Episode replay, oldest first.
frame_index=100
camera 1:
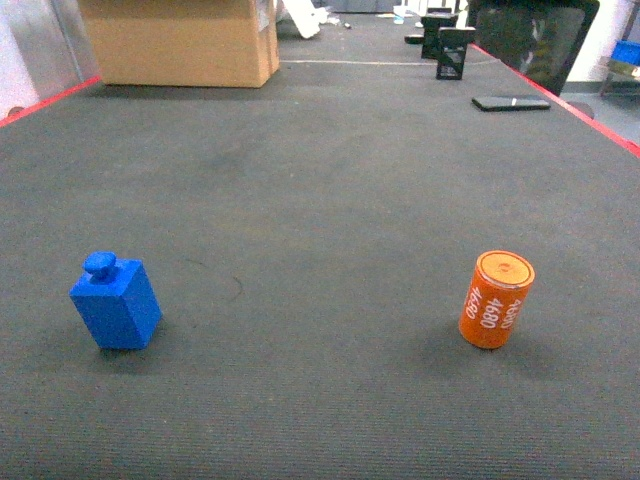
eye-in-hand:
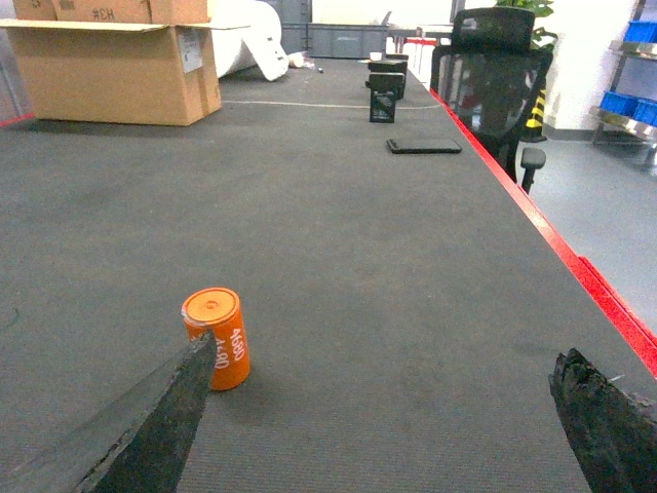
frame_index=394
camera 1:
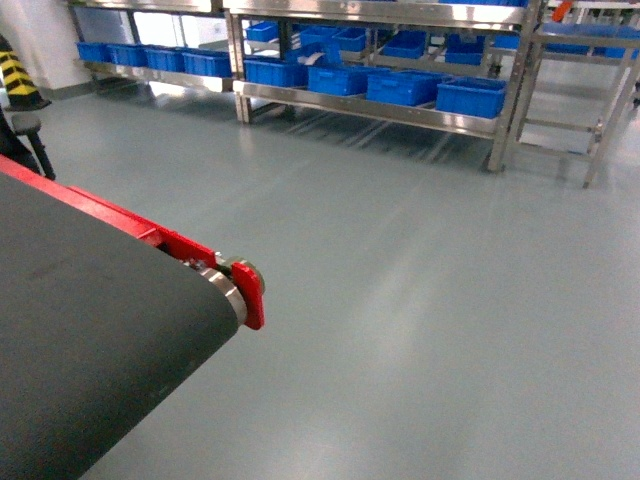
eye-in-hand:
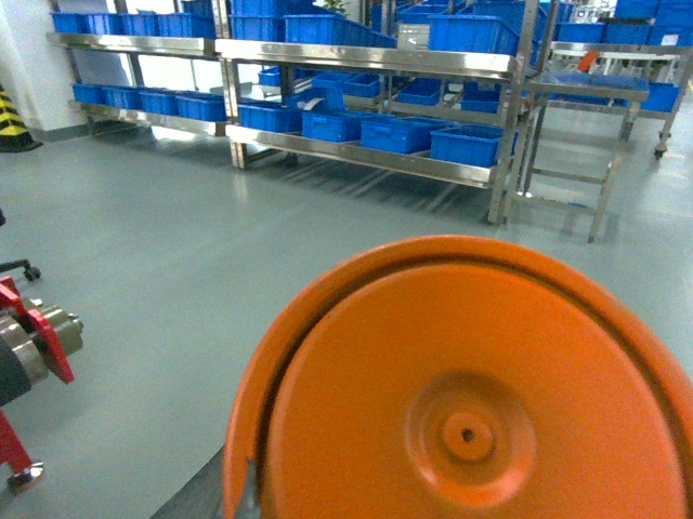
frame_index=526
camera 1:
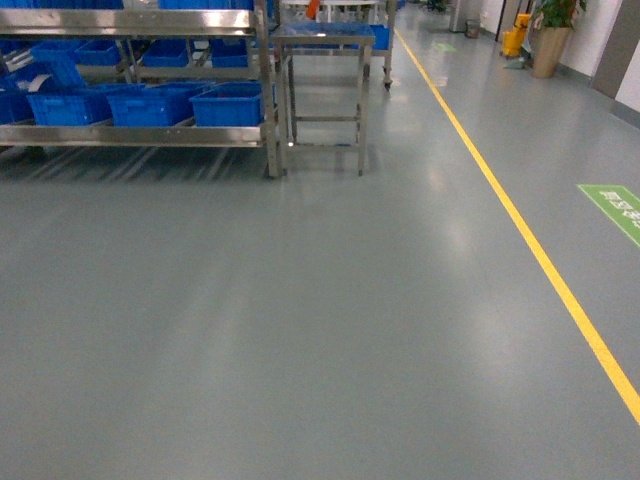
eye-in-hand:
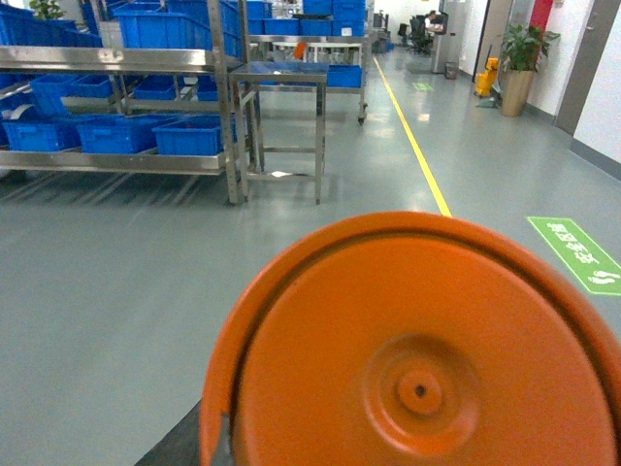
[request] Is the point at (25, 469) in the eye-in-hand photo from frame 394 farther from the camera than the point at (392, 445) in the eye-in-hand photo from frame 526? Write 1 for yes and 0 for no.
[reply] 1
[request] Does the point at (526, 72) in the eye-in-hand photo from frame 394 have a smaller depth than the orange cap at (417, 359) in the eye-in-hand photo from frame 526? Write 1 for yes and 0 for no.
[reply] 0
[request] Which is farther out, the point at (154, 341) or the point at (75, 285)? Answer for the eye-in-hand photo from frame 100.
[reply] the point at (75, 285)
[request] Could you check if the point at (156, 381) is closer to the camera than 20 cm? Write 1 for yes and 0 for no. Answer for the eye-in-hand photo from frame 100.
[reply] 1
